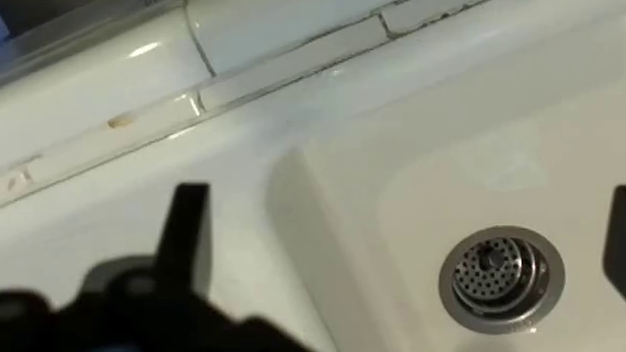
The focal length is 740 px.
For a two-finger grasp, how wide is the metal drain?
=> about 4.5in
